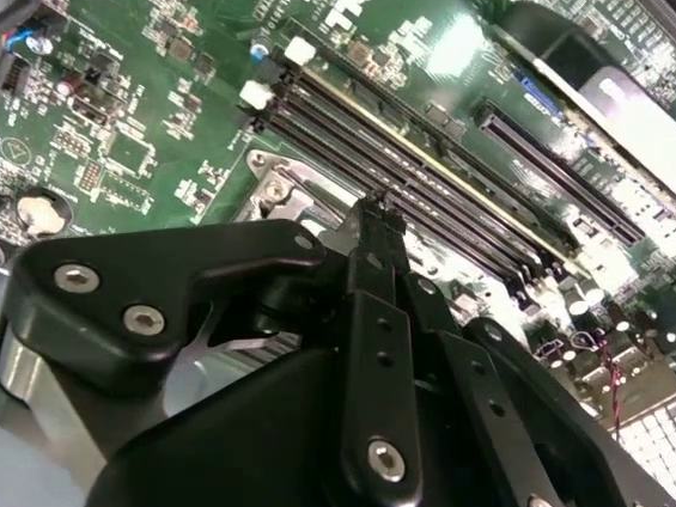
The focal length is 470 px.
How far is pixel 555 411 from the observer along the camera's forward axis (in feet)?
0.317

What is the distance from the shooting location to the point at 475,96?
17.4cm

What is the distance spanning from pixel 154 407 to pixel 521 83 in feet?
0.527

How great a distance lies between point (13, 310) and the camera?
6.9 cm

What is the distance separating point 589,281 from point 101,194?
0.740 feet

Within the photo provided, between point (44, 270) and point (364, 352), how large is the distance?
52 millimetres

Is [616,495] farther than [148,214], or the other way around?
[148,214]

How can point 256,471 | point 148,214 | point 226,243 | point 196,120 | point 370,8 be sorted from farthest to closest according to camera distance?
1. point 148,214
2. point 196,120
3. point 370,8
4. point 226,243
5. point 256,471

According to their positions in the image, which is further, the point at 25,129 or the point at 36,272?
the point at 25,129

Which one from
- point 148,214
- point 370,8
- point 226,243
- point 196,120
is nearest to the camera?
point 226,243

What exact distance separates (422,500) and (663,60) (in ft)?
0.569

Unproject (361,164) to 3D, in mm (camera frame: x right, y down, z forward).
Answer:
(10, -36, 191)

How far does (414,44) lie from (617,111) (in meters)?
0.080

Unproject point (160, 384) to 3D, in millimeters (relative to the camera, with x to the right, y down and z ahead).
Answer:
(-28, 21, 74)

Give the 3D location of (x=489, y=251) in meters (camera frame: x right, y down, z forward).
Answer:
(0.069, -0.001, 0.213)

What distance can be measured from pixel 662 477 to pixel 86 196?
0.920 ft

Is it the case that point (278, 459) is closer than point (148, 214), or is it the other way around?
point (278, 459)

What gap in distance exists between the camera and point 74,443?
67 mm

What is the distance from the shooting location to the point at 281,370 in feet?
0.266

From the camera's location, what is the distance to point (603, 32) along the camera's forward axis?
0.522 ft

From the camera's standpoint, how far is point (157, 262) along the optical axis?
0.274 feet

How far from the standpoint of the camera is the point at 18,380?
74mm

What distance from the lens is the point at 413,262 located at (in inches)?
8.45
